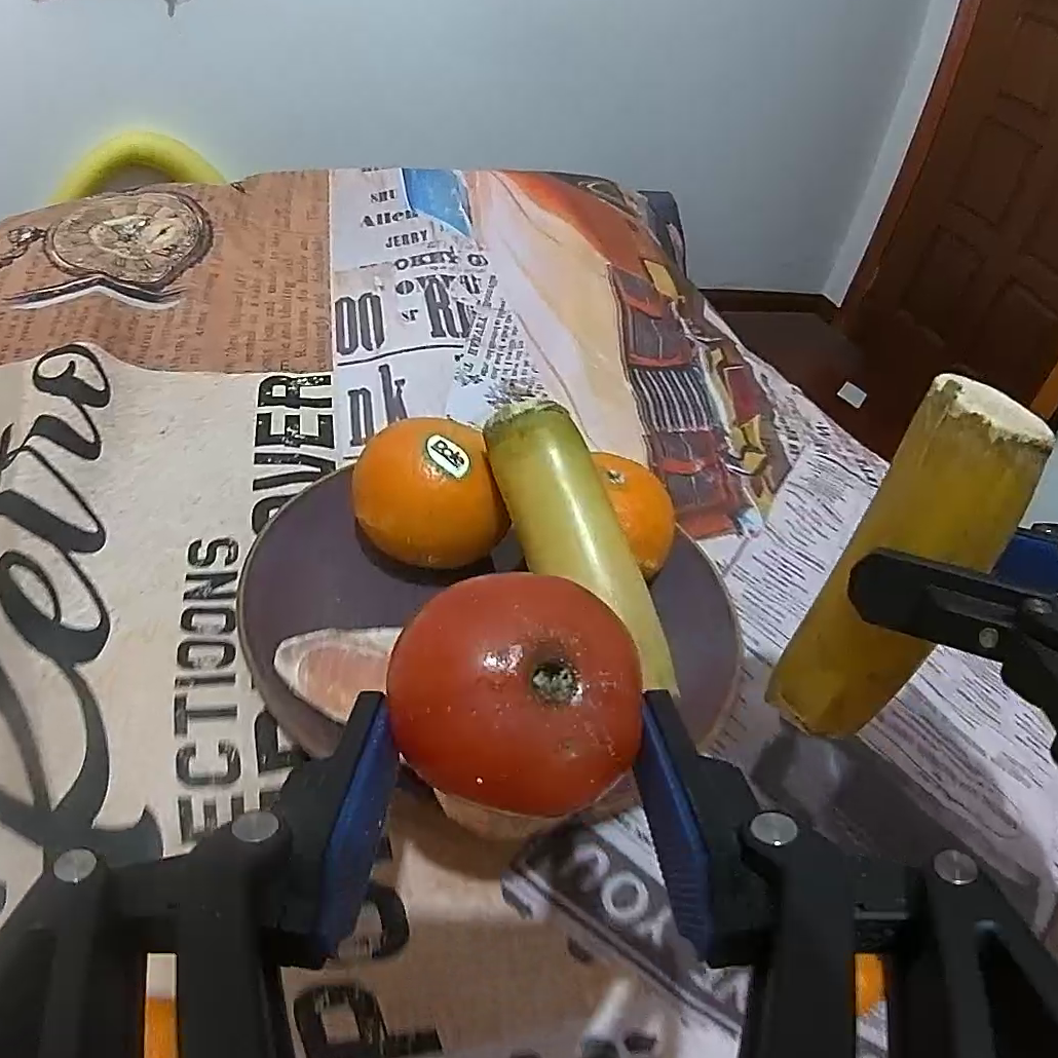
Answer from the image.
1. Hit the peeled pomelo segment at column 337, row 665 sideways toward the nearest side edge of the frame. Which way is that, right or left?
left
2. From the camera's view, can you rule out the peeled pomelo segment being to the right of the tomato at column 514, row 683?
yes
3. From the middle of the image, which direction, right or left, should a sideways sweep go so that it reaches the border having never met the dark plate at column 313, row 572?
right
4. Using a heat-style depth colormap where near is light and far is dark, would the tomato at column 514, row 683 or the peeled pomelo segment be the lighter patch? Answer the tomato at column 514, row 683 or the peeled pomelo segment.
the tomato
